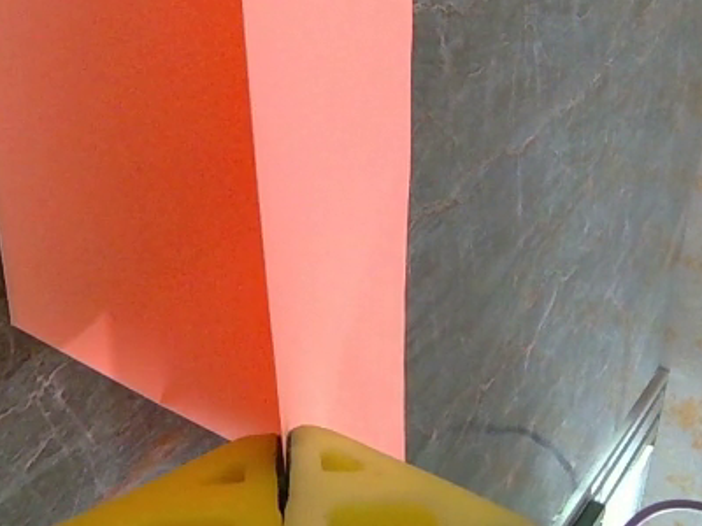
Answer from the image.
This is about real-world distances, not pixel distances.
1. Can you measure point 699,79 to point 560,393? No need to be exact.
250 mm.
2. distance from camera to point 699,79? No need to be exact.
470 mm.
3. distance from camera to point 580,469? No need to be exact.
451 mm.
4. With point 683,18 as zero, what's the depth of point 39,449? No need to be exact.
-289 mm.
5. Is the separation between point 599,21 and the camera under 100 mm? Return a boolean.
False
